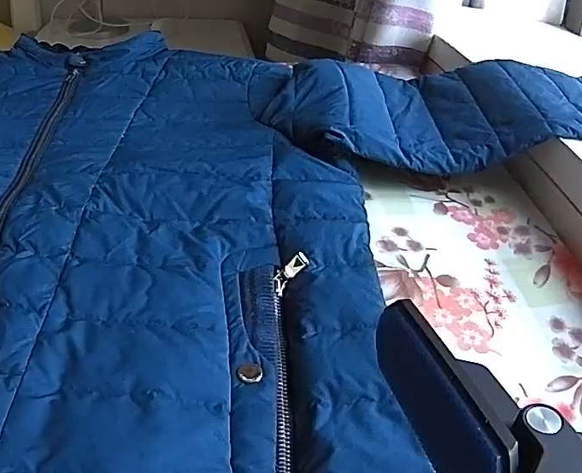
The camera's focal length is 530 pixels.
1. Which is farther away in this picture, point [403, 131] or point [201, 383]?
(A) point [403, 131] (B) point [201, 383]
A
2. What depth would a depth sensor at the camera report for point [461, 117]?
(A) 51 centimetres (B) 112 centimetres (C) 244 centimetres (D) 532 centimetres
A
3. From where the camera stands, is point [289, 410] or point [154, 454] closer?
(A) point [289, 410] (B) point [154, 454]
B
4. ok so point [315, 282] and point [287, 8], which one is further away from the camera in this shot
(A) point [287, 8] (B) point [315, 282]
A
